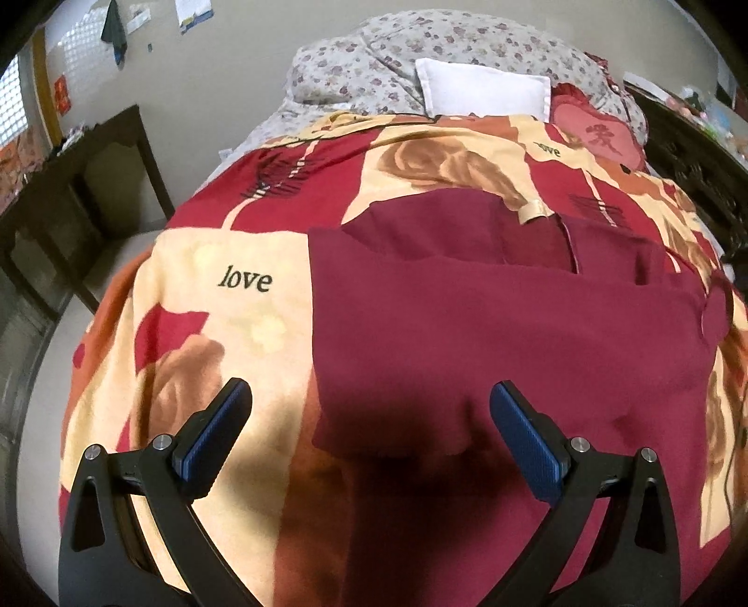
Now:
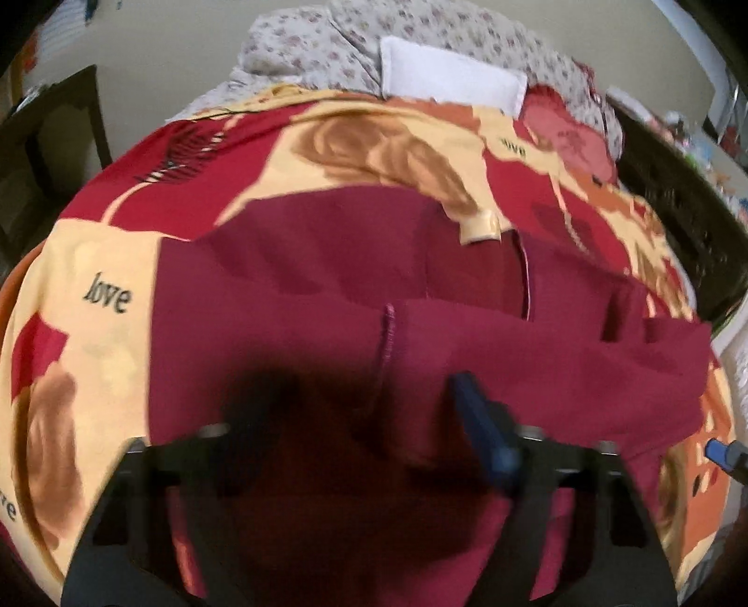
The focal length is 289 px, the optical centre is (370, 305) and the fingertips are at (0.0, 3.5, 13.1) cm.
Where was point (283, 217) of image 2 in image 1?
[400, 212]
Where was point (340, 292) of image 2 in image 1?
[450, 257]
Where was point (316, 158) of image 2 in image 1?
[400, 173]
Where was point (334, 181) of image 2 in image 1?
[421, 190]
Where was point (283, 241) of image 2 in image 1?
[404, 228]
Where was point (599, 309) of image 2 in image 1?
[629, 266]
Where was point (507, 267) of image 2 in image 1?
[555, 239]
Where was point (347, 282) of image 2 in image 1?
[451, 252]
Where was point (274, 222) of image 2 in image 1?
[394, 216]
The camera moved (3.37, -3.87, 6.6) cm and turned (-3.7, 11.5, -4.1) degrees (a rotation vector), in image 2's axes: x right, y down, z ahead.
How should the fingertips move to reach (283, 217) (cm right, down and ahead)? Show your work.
Match in image 1: (400, 212)
Lens distortion: too large to triangulate
Estimated depth ≈ 14.7 cm
Right of the camera ≈ -4.7 cm
Down from the camera ≈ -4.8 cm
Offset = (right, down, depth) - fingertips = (-4.7, -4.8, 14.7) - (0.0, 3.5, 13.1) = (-4.7, -8.3, 1.6) cm
Is that point where the fingertips would close? no
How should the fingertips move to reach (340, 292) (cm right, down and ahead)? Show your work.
Match in image 1: (450, 257)
Lens distortion: small
Without the rotation = (450, 257) rotated by (3.7, -11.5, 4.1) degrees = (394, 243)
Shift in x = 394 - 340 = 54 px
Pixels from centre = 394 - 370 = 24 px
Depth = (focal length * move right - pixels from centre * move ahead) / shift = (289 * 3.37 - 24 * 6.6) / 54 = (973.93 - 158.4) / 54 = 815.53 / 54 = 15.1 cm
Right of the camera = (x - centre x) * depth / focal length = (340 - 370) * 15.1 / 289 = -1.6 cm
Down from the camera = (y - centre y) * depth / focal length = (292 - 305) * 15.1 / 289 = -0.7 cm
Offset = (right, down, depth) - fingertips = (-1.6, -0.7, 15.1) - (0.0, 3.5, 13.1) = (-1.6, -4.2, 2.0) cm
Is that point where the fingertips would close? no
